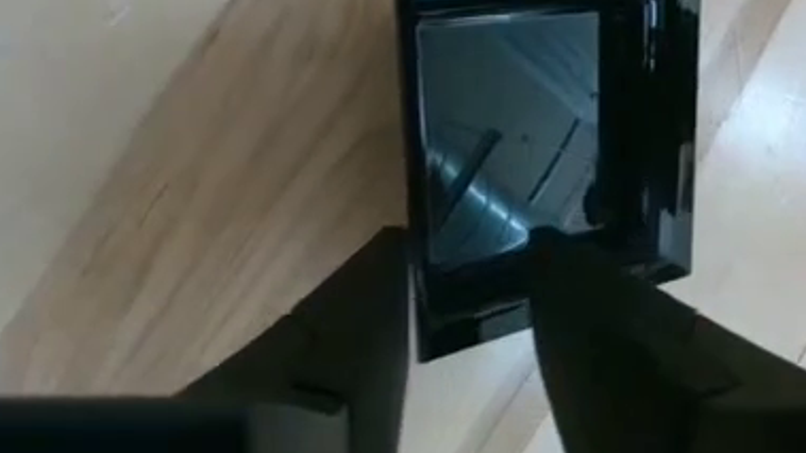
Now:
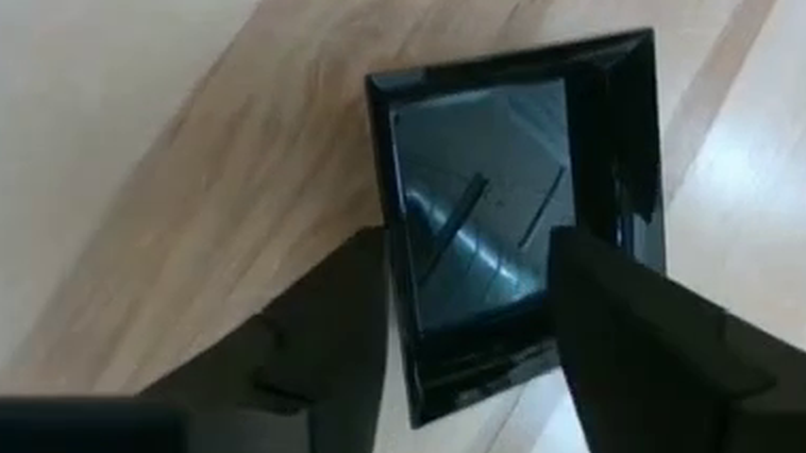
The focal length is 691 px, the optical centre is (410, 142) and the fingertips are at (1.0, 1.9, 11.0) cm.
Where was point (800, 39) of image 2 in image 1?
out of view
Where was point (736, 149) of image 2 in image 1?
[785, 82]
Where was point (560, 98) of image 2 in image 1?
[591, 35]
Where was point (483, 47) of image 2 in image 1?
out of view
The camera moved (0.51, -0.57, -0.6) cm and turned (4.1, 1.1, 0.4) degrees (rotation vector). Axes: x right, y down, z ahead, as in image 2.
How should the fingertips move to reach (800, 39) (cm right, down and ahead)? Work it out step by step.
In image 1: out of view, so can't triangulate
Depth: about 18.1 cm
Right of the camera = (x - centre x) * depth / focal length = (800 - 410) * 18.1 / 691 = 10.2 cm
Down from the camera = (y - centre y) * depth / focal length = (39 - 142) * 18.1 / 691 = -2.7 cm
From the fingertips = (right, down, depth) - fingertips = (10.2, -2.7, 18.1) - (1.0, 1.9, 11.0) = (9.2, -4.6, 7.1) cm
Would the fingertips close on that exact spot? no
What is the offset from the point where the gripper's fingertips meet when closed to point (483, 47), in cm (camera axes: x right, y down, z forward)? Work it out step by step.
In image 1: out of view, so can't triangulate
Depth: about 13.6 cm
Right of the camera = (x - centre x) * depth / focal length = (483 - 410) * 13.6 / 691 = 1.4 cm
Down from the camera = (y - centre y) * depth / focal length = (47 - 142) * 13.6 / 691 = -1.9 cm
From the fingertips = (right, down, depth) - fingertips = (1.4, -1.9, 13.6) - (1.0, 1.9, 11.0) = (0.4, -3.8, 2.6) cm
Would the fingertips close on that exact spot? no
